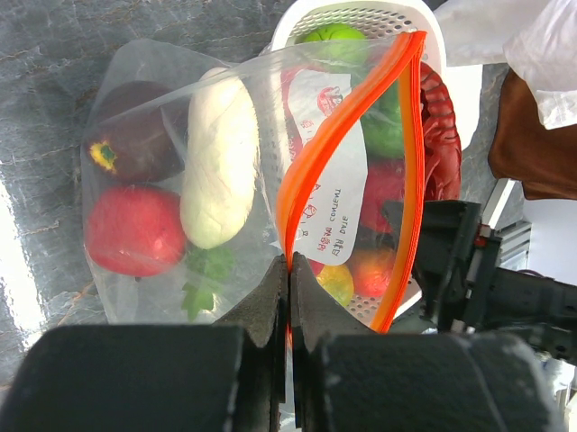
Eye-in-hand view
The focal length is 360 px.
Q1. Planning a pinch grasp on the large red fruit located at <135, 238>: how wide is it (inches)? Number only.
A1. 3.0

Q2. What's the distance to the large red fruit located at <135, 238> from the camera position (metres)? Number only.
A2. 0.260

